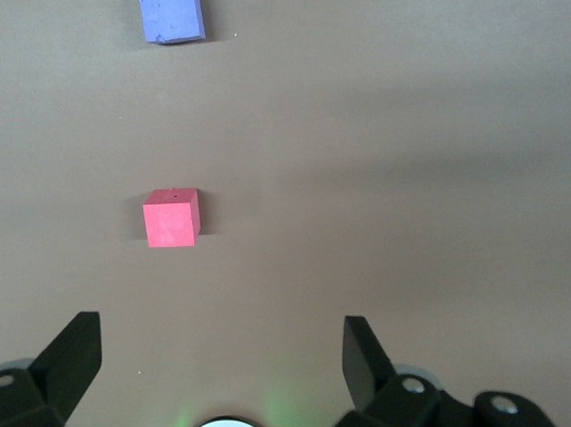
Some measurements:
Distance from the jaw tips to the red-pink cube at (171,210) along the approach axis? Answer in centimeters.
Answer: 35.2 centimeters
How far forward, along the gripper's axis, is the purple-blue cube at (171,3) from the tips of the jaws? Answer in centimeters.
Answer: 30.3 centimeters
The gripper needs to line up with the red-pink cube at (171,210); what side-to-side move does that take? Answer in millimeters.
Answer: 87 millimeters to the left
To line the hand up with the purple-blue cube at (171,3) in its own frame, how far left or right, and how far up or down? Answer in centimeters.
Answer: 7.4 centimeters to the left, 23.3 centimeters up
